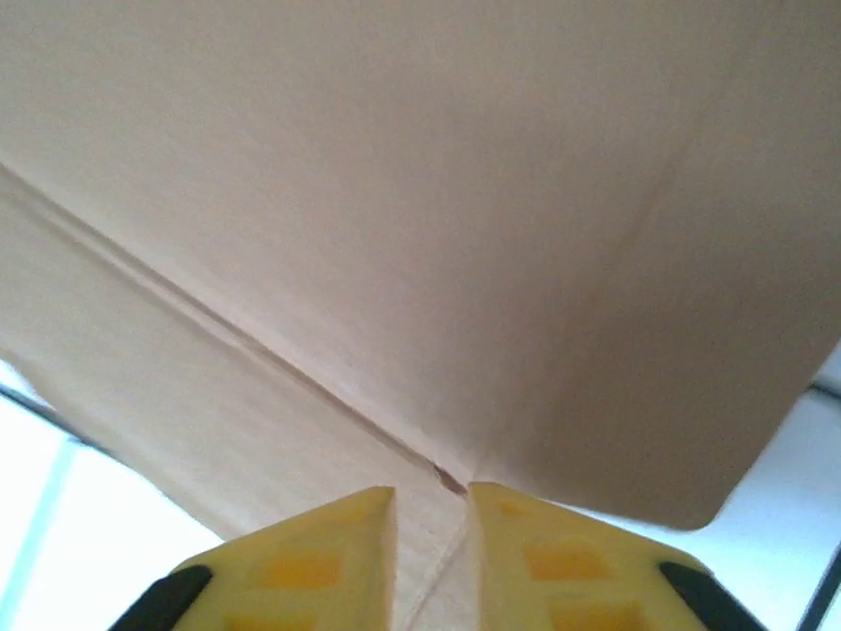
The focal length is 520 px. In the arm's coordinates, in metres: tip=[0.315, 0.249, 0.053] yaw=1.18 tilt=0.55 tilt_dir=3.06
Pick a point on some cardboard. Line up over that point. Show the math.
Cardboard: pixel (329, 250)
Spot straight below the gripper: (461, 460)
Gap right in the picture: about -0.035 m
Gap up in the picture: about 0.057 m
Picture right, in the arm's axes = (cos(yaw), sin(yaw)) = (cos(1.18), sin(1.18)) = (0.381, 0.925)
Picture up, in the arm's axes = (-sin(yaw), cos(yaw)) = (-0.925, 0.381)
Move = gap right * picture right + gap up * picture up = -0.035 * (0.381, 0.925) + 0.057 * (-0.925, 0.381) = (-0.066, -0.011) m
Target = tip + move = (0.315, 0.249) + (-0.066, -0.011) = (0.249, 0.238) m
Length of the move = sqrt((-0.066)^2 + (-0.011)^2) = 0.067 m
Lined up before moving (within 0.02 m)? 0.067 >= 0.02, so no
